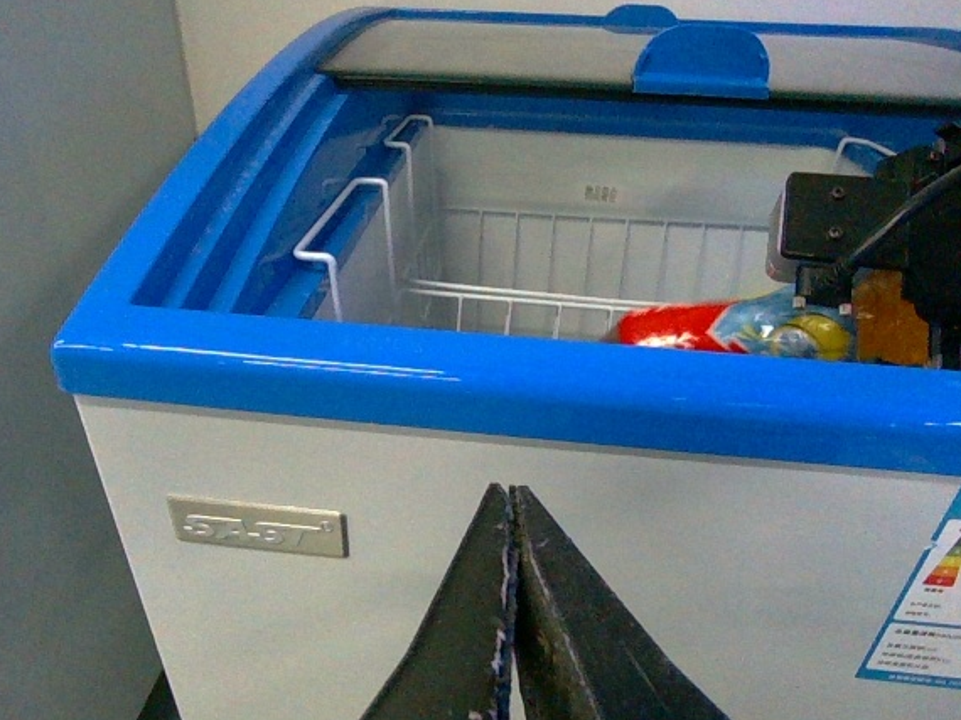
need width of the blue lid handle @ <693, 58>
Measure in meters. Around 0.039 meters across.
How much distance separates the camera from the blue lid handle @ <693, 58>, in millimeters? 399 millimeters.
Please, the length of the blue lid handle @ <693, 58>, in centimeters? around 7.4 centimeters
